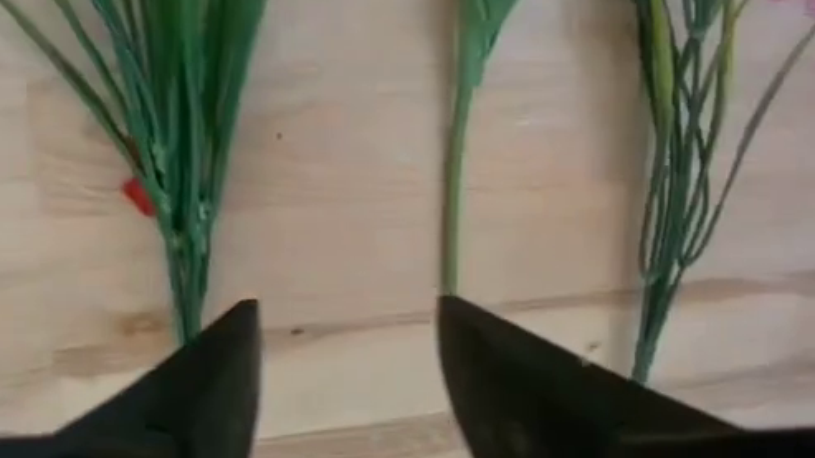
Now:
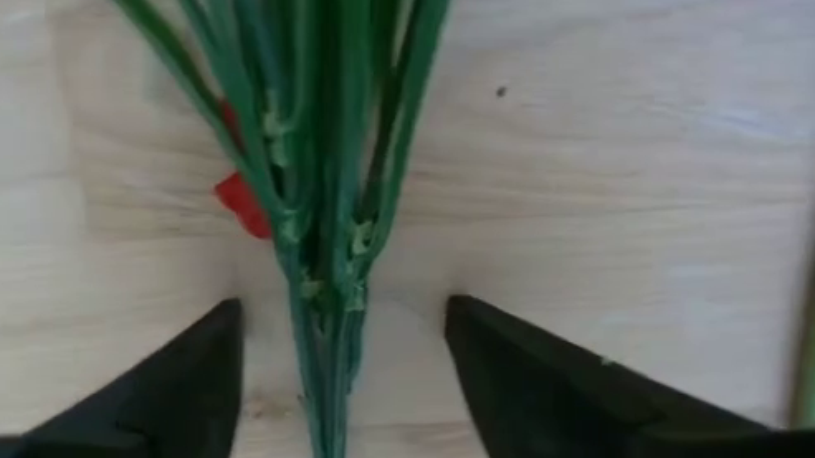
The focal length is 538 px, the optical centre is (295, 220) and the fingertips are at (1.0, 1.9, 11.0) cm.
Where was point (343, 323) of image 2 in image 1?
[195, 262]
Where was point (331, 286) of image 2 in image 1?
[188, 239]
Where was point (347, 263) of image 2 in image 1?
[197, 224]
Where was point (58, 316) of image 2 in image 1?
[17, 266]
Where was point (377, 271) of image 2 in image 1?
[213, 235]
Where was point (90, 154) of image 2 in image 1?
[44, 166]
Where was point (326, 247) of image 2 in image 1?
[186, 218]
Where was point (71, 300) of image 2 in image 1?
[27, 255]
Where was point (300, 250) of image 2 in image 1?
[171, 218]
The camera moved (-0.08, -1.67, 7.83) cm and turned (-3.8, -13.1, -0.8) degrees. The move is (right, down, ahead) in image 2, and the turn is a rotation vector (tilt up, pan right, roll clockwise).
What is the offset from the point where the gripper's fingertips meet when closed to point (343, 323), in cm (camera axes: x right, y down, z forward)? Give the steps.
Match in image 1: (195, 262)
Lens distortion: small
Corrected for the turn = (195, 262) rotated by (3.8, 13.1, 0.8) degrees = (319, 225)
Shift in y = 225 - 323 = -98 px
Pixels from centre = 225 - 220 = 5 px
Depth = (focal length · move down - pixels from centre · move ahead) / shift = (538 · (-1.67) - 5 · 7.83) / (-98) = (-898.46 - 39.15) / (-98) = -937.61 / (-98) = 9.6 cm
Right of the camera = (x - centre x) · depth / focal length = (343 - 295) · 9.6 / 538 = 0.9 cm
Down from the camera = (y - centre y) · depth / focal length = (323 - 220) · 9.6 / 538 = 1.8 cm
Offset = (right, down, depth) - fingertips = (0.9, 1.8, 9.6) - (1.0, 1.9, 11.0) = (-0.1, -0.1, -1.4) cm
Between the fingers? yes
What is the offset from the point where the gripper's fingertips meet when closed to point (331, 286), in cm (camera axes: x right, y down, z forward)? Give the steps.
Match in image 1: (188, 239)
Lens distortion: small
Corrected for the turn = (188, 239) rotated by (3.8, 13.1, 0.8) degrees = (312, 203)
Shift in y = 203 - 286 = -83 px
Pixels from centre = 203 - 220 = -17 px
Depth = (focal length · move down - pixels from centre · move ahead) / shift = (538 · (-1.67) - (-17) · 7.83) / (-83) = (-898.46 - (-133.11)) / (-83) = -765.35 / (-83) = 9.2 cm
Right of the camera = (x - centre x) · depth / focal length = (331 - 295) · 9.2 / 538 = 0.6 cm
Down from the camera = (y - centre y) · depth / focal length = (286 - 220) · 9.2 / 538 = 1.1 cm
Offset = (right, down, depth) - fingertips = (0.6, 1.1, 9.2) - (1.0, 1.9, 11.0) = (-0.4, -0.8, -1.8) cm
Between the fingers? maybe
